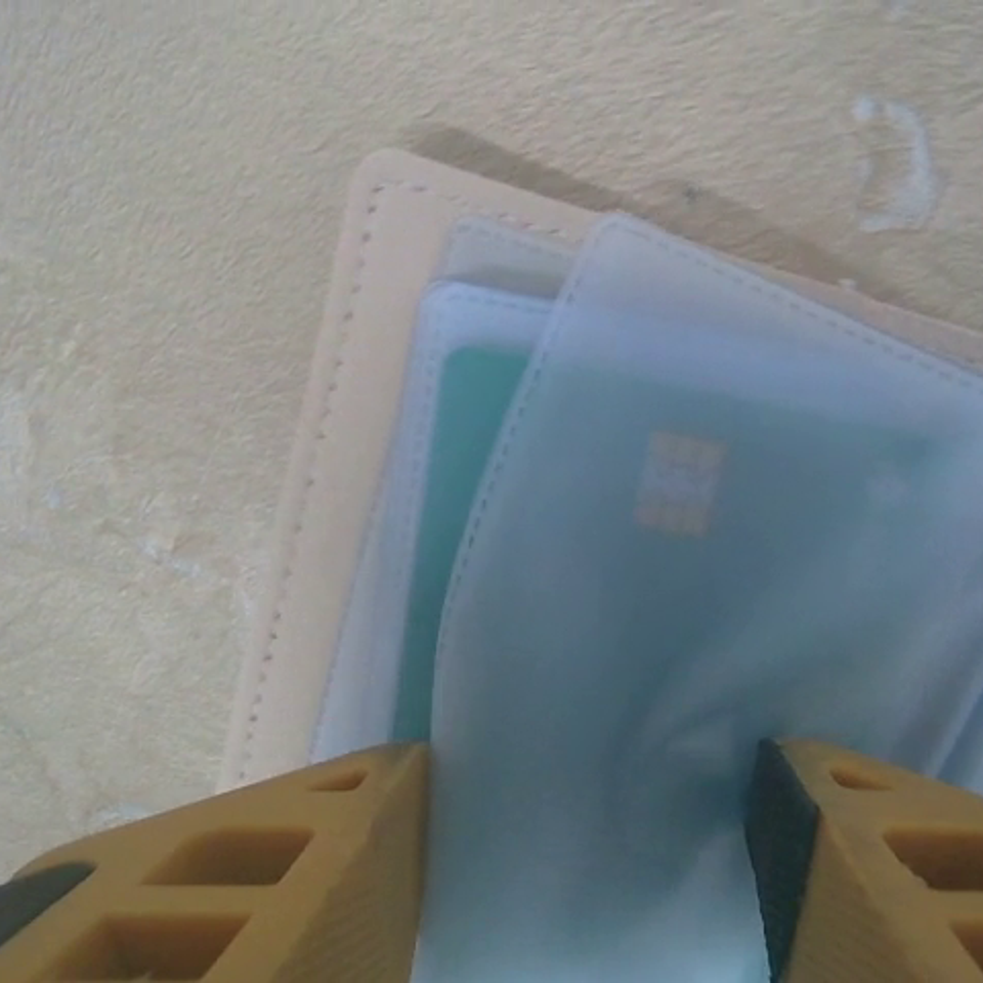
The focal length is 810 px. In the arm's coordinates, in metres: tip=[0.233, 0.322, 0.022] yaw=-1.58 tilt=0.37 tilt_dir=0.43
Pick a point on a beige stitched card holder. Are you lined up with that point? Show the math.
Beige stitched card holder: at (336, 410)
Spot straight below the gripper: (605, 765)
Offset right in the image ~ -0.036 m
Offset up in the image ~ 0.043 m
Image right, in the arm's axes = (cos(yaw), sin(yaw)) = (cos(-1.58), sin(-1.58)) = (-0.009, -1.000)
Image up, in the arm's axes = (-sin(yaw), cos(yaw)) = (1.000, -0.009)
Move = offset right * image right + offset up * image up = -0.036 * (-0.009, -1.000) + 0.043 * (1.000, -0.009) = (0.043, 0.036) m
New position = tip + move = (0.233, 0.322) + (0.043, 0.036) = (0.276, 0.358) m
Distance to move = sqrt(0.043**2 + 0.036**2) = 0.056 m
Lined up (within 0.02 m)? 0.056 >= 0.02, so no
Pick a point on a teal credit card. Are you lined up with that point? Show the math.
Teal credit card: at (467, 451)
Spot straight below the gripper: (605, 765)
Offset right in the image ~ -0.017 m
Offset up in the image ~ 0.038 m
Image right, in the arm's axes = (cos(yaw), sin(yaw)) = (cos(-1.58), sin(-1.58)) = (-0.009, -1.000)
Image up, in the arm's axes = (-sin(yaw), cos(yaw)) = (1.000, -0.009)
Move = offset right * image right + offset up * image up = -0.017 * (-0.009, -1.000) + 0.038 * (1.000, -0.009) = (0.038, 0.017) m
New position = tip + move = (0.233, 0.322) + (0.038, 0.017) = (0.271, 0.339) m
Distance to move = sqrt(0.038**2 + 0.017**2) = 0.042 m
Lined up (within 0.02 m)? 0.042 >= 0.02, so no
